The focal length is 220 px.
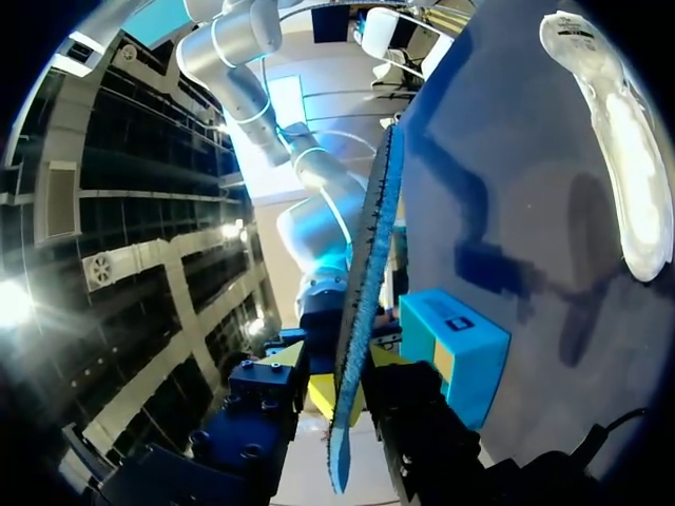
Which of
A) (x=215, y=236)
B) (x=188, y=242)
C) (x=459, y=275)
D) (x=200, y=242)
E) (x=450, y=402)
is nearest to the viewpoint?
(x=450, y=402)

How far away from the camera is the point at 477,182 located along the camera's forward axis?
39.3 cm

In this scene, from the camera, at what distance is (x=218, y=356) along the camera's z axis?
4.112 meters

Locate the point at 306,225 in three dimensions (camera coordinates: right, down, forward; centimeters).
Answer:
(-4.6, -5.2, 34.5)

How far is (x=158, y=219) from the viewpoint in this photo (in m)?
3.043

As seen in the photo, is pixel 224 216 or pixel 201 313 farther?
pixel 224 216

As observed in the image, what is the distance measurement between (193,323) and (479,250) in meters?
4.658

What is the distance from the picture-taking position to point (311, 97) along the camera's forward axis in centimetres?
173.6

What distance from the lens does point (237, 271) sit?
5341 mm

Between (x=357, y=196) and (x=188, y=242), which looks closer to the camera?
(x=357, y=196)

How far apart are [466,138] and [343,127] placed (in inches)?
71.92

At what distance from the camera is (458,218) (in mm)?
504

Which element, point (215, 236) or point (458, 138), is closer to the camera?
point (458, 138)

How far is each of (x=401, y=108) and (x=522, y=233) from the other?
7.002ft

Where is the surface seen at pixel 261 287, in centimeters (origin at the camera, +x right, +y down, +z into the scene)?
(-212.2, 82.3, 607.0)

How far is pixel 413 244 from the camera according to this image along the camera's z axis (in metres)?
0.869

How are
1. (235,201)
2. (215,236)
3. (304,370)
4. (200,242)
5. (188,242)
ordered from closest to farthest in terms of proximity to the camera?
(304,370)
(188,242)
(200,242)
(215,236)
(235,201)

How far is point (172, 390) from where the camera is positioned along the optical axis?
8.525 feet

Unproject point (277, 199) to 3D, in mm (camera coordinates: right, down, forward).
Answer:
(-599, -607, 2206)

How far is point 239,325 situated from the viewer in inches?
200.96

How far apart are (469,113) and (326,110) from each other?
1.893 metres

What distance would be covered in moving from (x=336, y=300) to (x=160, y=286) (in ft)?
13.560

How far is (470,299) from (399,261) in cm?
125.5
